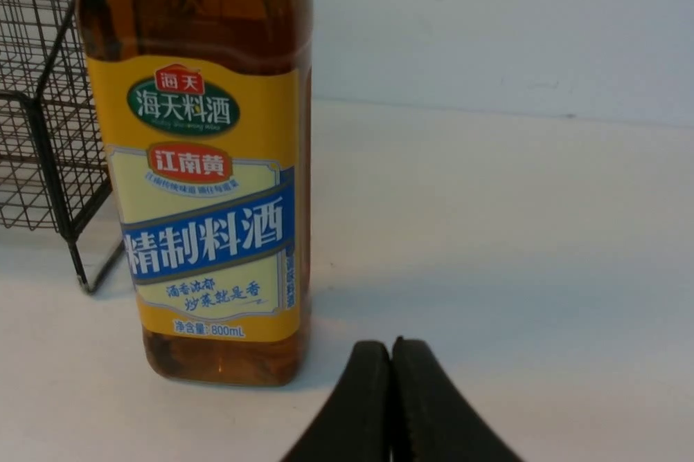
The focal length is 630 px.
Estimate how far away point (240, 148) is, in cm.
22.3
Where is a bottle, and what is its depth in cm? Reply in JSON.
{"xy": [195, 30], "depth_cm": 19.7}
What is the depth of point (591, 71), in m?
0.555
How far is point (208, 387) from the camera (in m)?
0.310
